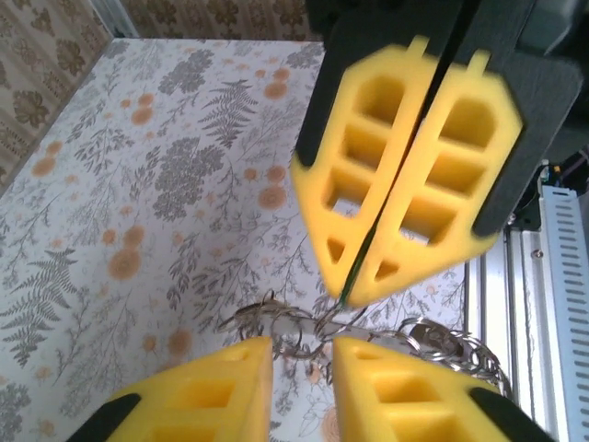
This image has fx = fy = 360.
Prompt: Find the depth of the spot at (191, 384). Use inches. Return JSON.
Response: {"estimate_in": 2.8}

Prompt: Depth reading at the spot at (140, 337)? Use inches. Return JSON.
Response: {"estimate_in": 17.0}

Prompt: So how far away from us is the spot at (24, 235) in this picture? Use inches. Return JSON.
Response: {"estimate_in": 21.0}

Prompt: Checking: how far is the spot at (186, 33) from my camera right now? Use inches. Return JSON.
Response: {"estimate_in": 31.2}

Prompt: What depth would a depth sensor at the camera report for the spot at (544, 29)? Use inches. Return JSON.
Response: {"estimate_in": 2.9}

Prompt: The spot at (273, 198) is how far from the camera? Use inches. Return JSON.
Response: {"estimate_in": 19.9}

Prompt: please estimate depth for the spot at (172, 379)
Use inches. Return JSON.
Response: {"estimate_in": 2.8}

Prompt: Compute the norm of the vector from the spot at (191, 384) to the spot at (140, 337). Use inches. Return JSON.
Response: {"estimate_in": 16.2}

